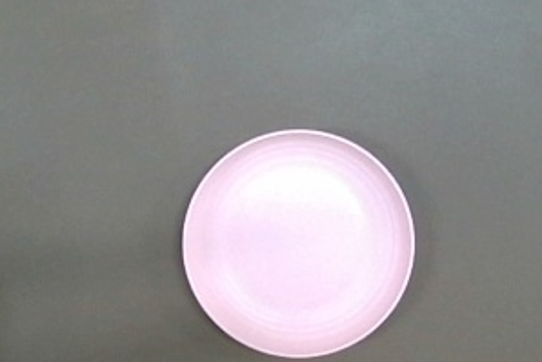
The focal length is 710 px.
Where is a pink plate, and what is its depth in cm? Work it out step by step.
Location: (297, 230)
Endpoints: (184, 243), (413, 243)
Span in pixels = 413 - 184 = 229 px
Real span: about 19.5 cm
Depth = focal length * real span / span in pixels = 710 * 19.5 / 229 = 60.5 cm
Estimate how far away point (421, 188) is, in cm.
61.7
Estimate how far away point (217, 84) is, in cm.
60.3
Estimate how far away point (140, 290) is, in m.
0.624
